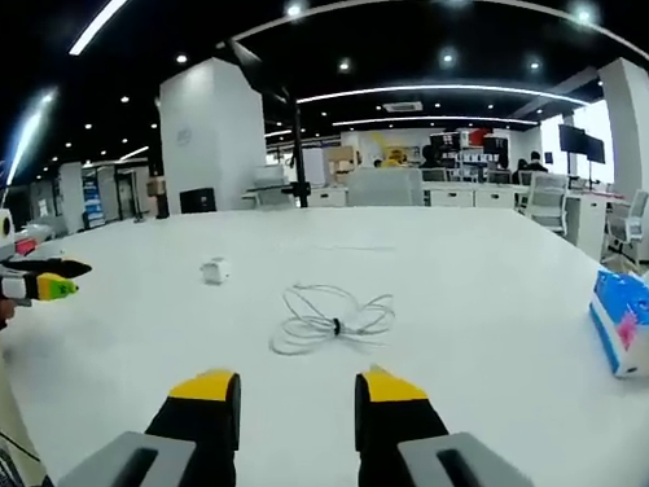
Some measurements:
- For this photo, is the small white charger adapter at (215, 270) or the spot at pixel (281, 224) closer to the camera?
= small white charger adapter at (215, 270)
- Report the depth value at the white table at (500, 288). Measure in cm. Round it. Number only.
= 32
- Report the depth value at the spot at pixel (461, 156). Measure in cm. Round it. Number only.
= 454
